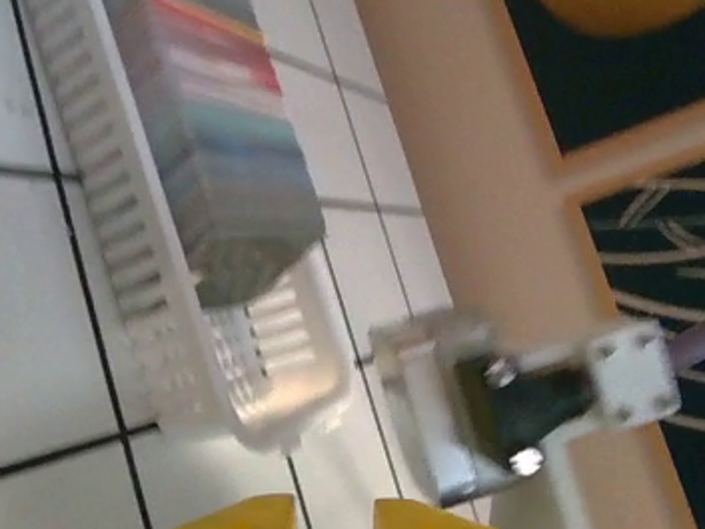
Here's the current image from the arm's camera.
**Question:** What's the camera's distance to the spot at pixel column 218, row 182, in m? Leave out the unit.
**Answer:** 0.284

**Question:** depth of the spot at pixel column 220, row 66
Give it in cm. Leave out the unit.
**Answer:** 31.2

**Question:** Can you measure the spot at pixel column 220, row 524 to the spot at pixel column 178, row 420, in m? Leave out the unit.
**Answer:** 0.217

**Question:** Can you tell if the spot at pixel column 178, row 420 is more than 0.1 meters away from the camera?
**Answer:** yes

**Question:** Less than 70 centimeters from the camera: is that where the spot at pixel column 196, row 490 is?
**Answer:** yes

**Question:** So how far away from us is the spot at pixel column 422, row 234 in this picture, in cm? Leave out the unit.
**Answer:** 62.7

